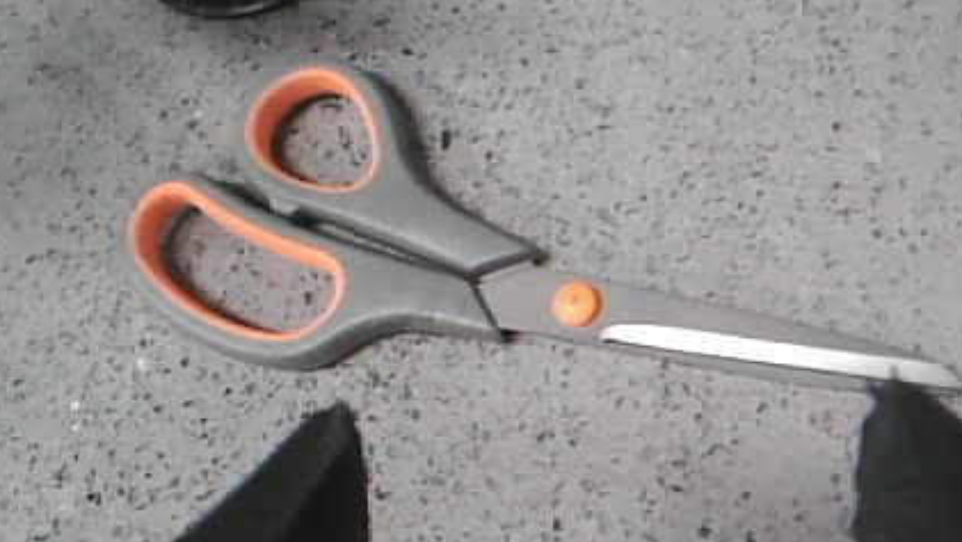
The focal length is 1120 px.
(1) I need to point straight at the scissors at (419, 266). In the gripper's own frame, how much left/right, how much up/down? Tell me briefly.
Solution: The gripper should go 4.4 cm left and 3.9 cm down.
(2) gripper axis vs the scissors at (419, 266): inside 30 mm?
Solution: No
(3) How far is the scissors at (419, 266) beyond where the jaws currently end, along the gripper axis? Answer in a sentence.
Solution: Along where the gripper points, the separation between its tips and the scissors at (419, 266) is 13.5 cm.
